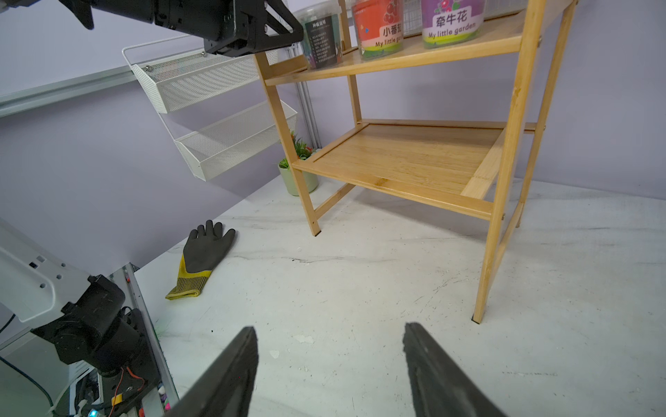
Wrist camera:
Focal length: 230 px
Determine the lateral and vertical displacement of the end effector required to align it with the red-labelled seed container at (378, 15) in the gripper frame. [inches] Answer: right by 2.0 inches, up by 5.7 inches
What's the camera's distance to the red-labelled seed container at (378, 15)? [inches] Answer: ~10.0 inches
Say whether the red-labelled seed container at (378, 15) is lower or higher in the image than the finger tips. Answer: higher
